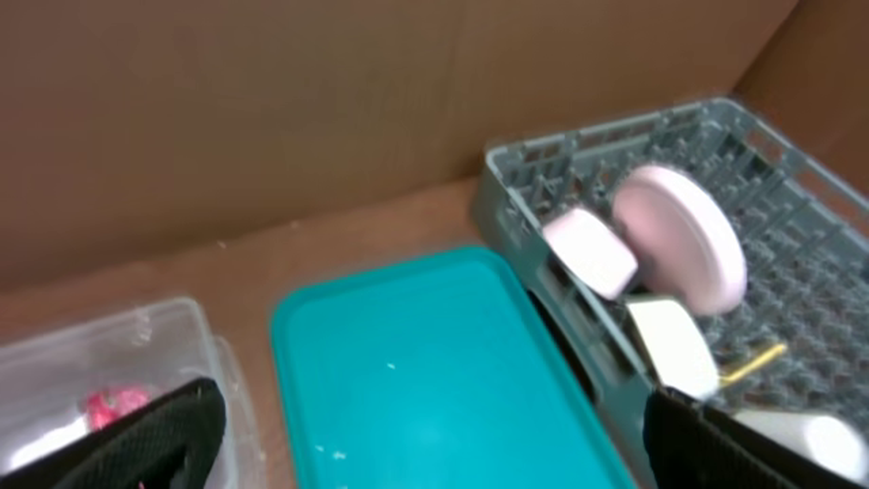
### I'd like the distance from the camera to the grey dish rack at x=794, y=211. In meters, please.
0.646 m

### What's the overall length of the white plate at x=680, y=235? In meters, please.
0.172 m

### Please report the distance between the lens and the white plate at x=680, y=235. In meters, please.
0.457 m

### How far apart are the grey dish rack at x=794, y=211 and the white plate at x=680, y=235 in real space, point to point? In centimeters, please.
33.8 cm

